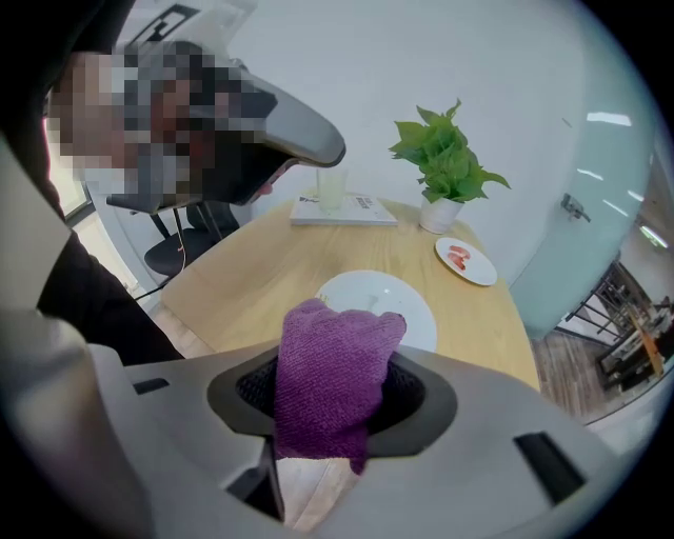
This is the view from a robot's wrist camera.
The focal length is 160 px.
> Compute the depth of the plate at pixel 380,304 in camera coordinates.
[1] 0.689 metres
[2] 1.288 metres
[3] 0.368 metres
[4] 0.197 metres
[4]
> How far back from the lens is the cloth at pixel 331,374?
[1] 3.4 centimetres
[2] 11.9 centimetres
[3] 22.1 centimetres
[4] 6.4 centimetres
[4]
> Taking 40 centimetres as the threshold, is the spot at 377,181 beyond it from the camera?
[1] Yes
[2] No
[1]
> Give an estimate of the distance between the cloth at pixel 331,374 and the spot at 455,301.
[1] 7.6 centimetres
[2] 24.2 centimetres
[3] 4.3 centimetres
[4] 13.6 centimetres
[2]
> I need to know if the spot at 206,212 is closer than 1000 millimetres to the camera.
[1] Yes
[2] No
[1]
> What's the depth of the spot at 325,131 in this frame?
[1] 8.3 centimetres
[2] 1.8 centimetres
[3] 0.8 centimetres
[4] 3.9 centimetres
[1]
